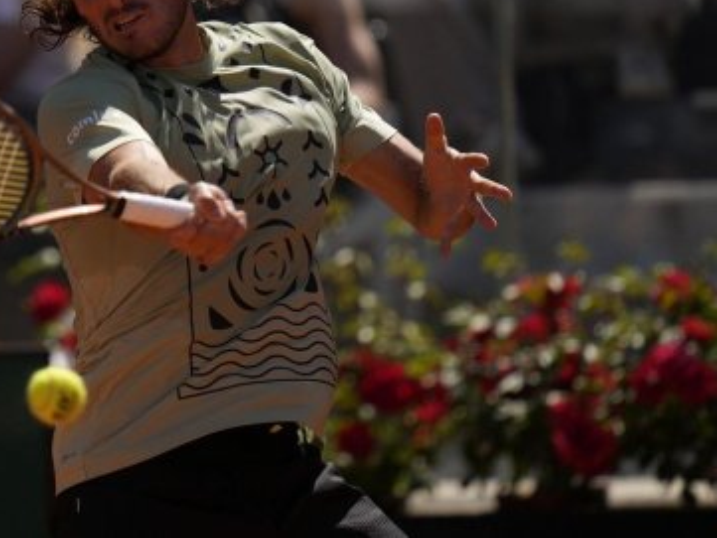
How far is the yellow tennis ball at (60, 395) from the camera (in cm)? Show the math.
Edges: (25, 395), (87, 395)
Real size: about 10.1 cm
Size in pixels = 87 - 25 = 62 px
Focal length: about 4770 px
Depth = focal length * real size / size in pixels = 4770 * 10.1 / 62 = 777.0 cm
